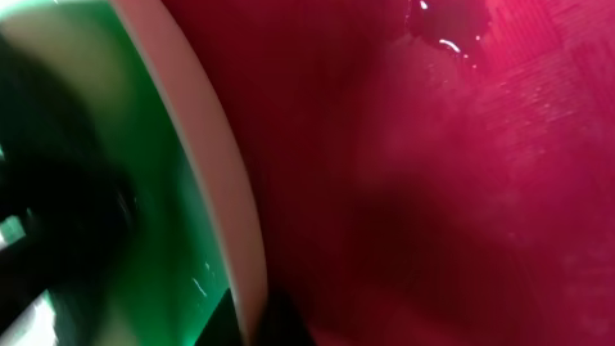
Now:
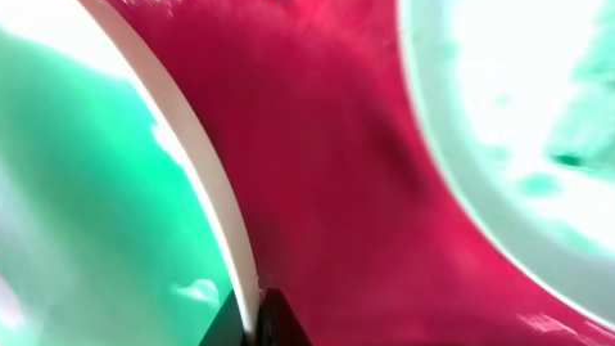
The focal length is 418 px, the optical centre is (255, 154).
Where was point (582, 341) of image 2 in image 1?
out of view
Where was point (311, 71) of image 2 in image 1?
[500, 188]
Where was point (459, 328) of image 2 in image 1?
out of view
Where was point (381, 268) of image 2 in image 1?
out of view
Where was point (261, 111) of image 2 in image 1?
[388, 232]
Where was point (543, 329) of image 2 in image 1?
out of view
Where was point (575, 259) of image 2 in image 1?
out of view
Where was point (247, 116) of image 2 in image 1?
[363, 234]
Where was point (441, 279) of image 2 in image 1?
out of view
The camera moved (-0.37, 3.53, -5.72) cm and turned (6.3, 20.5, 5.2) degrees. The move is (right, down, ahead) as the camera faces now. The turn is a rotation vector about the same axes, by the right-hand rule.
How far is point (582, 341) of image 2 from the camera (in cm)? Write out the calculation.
In image 1: out of view, so can't triangulate
Estimated depth ≈ 12.2 cm
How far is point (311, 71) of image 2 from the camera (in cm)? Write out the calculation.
In image 1: (500, 188)
Lens distortion: small
Corrected for the turn = (500, 188) rotated by (-6.3, -20.5, -5.2) degrees = (333, 214)
Parallax in y = 214 - 71 = 143 px
Pixels from centre = 214 - 154 = 60 px
Depth = (focal length × move down - pixels from centre × move ahead) / parallax = (418 × 3.53 - 60 × (-5.72)) / 143 = (1475.54 - (-343.2)) / 143 = 1818.74 / 143 = 12.7 cm
